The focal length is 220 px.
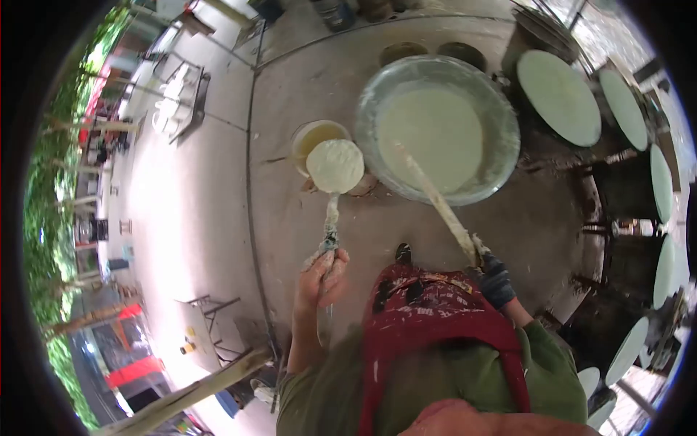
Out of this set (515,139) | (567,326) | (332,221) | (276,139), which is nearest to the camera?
(332,221)

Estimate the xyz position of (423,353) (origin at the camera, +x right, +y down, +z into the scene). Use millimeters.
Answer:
(74, 152, 244)

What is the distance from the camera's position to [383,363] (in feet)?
0.793

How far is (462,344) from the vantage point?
24.3cm

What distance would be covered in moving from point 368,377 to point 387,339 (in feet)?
0.238

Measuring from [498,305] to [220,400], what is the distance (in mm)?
2262

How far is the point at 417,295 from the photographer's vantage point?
1.543 ft

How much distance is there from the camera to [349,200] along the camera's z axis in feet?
4.478

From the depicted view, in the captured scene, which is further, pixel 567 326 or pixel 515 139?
pixel 567 326

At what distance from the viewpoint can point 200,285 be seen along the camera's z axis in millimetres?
1940

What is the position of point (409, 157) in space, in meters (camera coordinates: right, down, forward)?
(0.100, -0.163, 0.464)

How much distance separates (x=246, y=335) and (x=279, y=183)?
1.441 meters

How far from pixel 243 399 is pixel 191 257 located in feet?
5.296

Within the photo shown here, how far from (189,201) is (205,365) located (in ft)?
5.639

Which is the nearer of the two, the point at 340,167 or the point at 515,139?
the point at 340,167

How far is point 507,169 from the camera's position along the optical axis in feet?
2.005

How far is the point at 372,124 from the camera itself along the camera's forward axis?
2.480 feet

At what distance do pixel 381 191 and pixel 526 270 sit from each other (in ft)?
3.554

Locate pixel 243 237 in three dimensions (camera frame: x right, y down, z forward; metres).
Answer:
(-0.999, 0.044, 1.661)

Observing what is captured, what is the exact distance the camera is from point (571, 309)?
108.8 centimetres

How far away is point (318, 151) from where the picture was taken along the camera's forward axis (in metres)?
0.361

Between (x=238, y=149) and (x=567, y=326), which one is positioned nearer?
(x=567, y=326)

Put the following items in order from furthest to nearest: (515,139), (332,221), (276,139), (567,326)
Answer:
1. (276,139)
2. (567,326)
3. (515,139)
4. (332,221)
